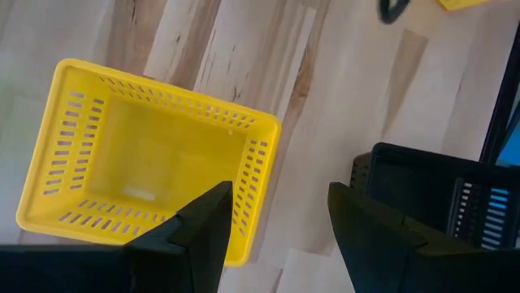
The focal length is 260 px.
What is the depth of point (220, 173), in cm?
24.2
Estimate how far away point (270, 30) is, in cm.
24.6
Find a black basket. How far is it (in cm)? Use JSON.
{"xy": [456, 192], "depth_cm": 28.2}
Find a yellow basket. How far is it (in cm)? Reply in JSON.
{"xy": [141, 142], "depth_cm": 22.9}
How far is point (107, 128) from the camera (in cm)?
22.4
